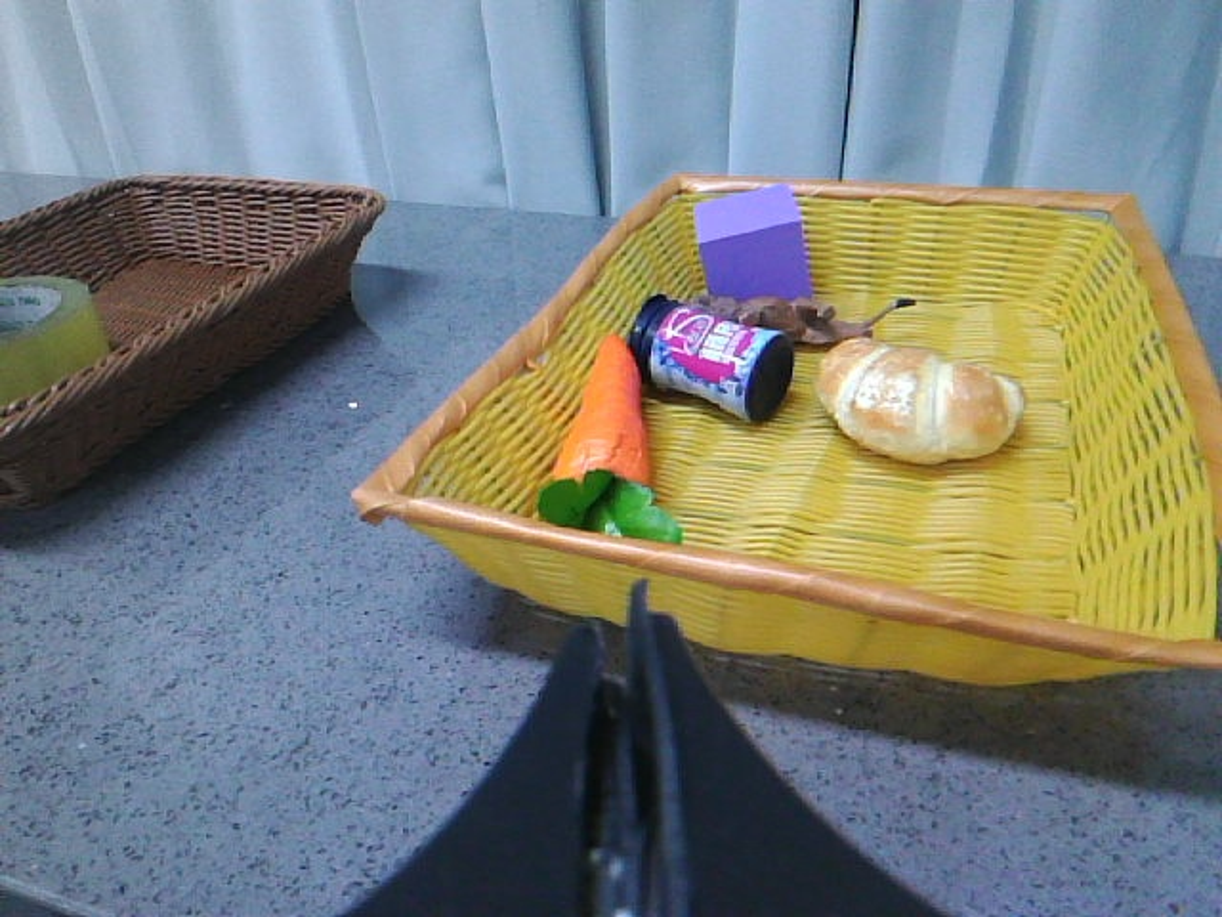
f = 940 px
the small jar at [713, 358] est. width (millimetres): 42
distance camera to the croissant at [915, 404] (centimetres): 42
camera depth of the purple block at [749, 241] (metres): 0.53
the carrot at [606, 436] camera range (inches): 16
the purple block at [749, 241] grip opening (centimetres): 6
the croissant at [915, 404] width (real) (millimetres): 54
